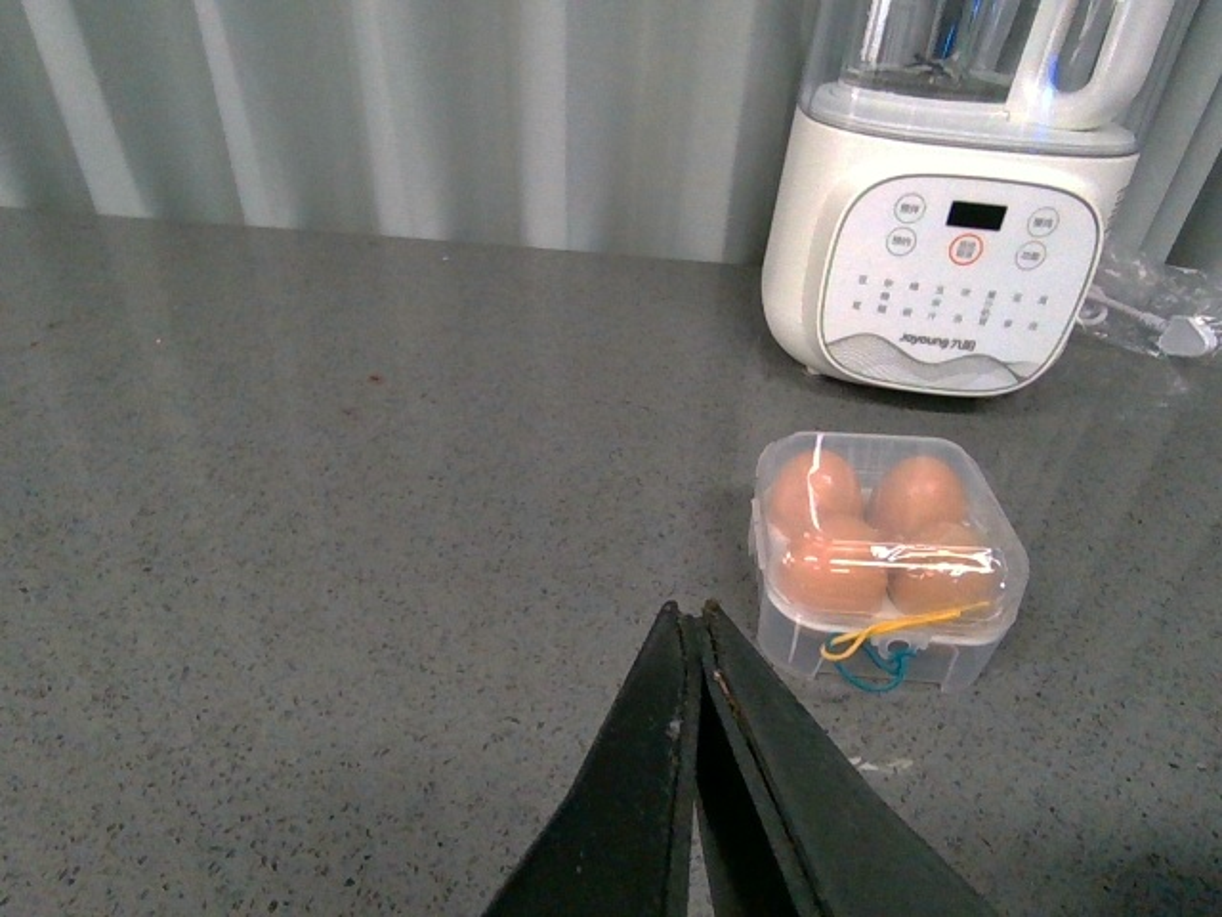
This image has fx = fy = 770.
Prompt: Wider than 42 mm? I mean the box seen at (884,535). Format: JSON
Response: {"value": true}

